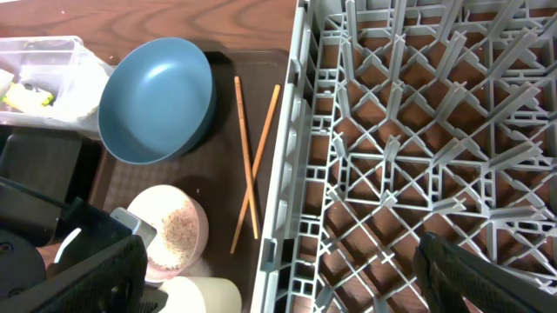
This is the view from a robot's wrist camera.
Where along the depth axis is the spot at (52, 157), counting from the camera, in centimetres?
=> About 51.4 centimetres from the camera.
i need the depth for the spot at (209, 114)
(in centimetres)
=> Maybe 39.2 centimetres.
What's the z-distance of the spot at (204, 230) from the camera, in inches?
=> Estimated at 14.7 inches.
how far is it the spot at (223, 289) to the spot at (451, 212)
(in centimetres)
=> About 26.1 centimetres.
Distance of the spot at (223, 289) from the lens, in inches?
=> Its depth is about 12.7 inches.
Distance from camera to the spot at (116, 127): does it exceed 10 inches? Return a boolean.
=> True
